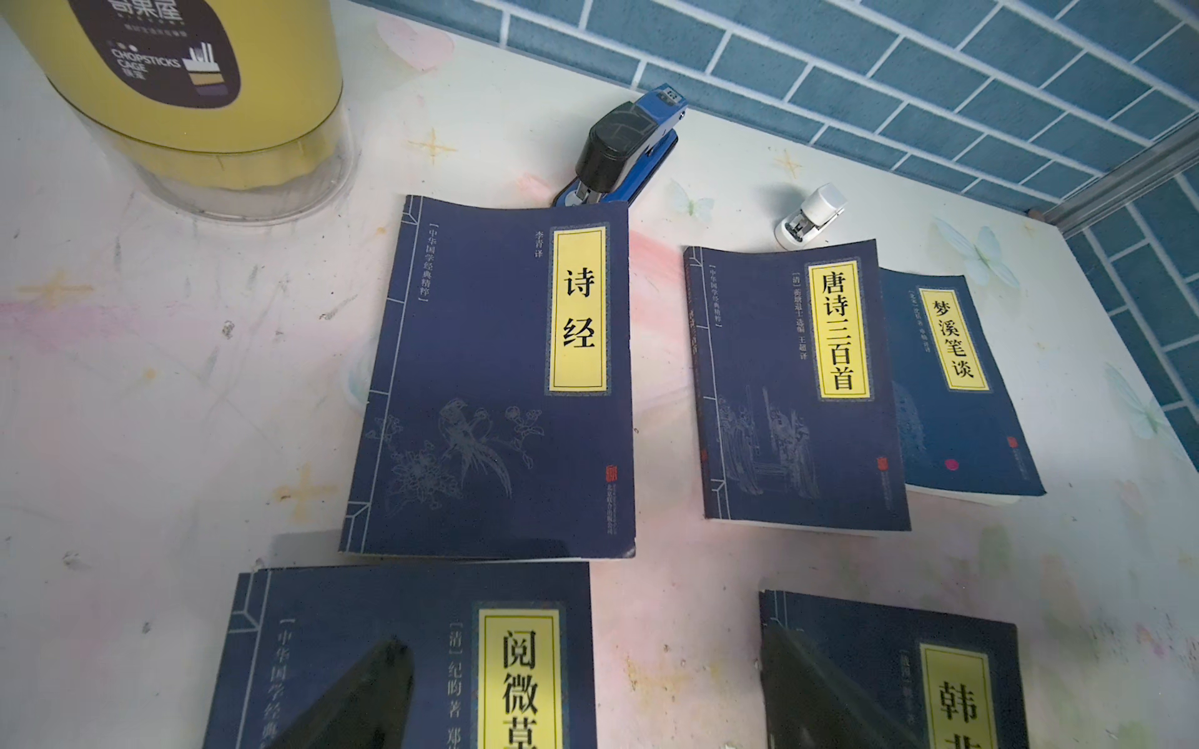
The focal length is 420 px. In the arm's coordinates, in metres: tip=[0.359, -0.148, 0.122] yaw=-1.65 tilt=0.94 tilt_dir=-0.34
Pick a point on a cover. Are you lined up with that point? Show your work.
Cover: at (493, 469)
Going straight down, the gripper lands at: (530, 625)
Error right in the image: about -0.013 m
Error up in the image: about 0.061 m
Image right, in the arm's axes = (cos(yaw), sin(yaw)) = (cos(-1.65), sin(-1.65)) = (-0.079, -0.997)
Image up, in the arm's axes = (-sin(yaw), cos(yaw)) = (0.997, -0.079)
Move = error right * image right + error up * image up = -0.013 * (-0.079, -0.997) + 0.061 * (0.997, -0.079) = (0.062, 0.008) m
New position = tip + move = (0.359, -0.148) + (0.062, 0.008) = (0.421, -0.140) m
Distance to move = sqrt(0.062^2 + 0.008^2) = 0.063 m
Lined up (within 0.02 m)? 0.063 >= 0.02, so no
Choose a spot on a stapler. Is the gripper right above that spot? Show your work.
Stapler: at (630, 138)
Going straight down, the gripper lands at: (530, 625)
Error right in the image: about 0.043 m
Error up in the image: about 0.233 m
Image right, in the arm's axes = (cos(yaw), sin(yaw)) = (cos(-1.65), sin(-1.65)) = (-0.079, -0.997)
Image up, in the arm's axes = (-sin(yaw), cos(yaw)) = (0.997, -0.079)
Move = error right * image right + error up * image up = 0.043 * (-0.079, -0.997) + 0.233 * (0.997, -0.079) = (0.229, -0.061) m
New position = tip + move = (0.359, -0.148) + (0.229, -0.061) = (0.588, -0.209) m
Distance to move = sqrt(0.229^2 + (-0.061)^2) = 0.237 m
Lined up (within 0.02 m)? 0.237 >= 0.02, so no
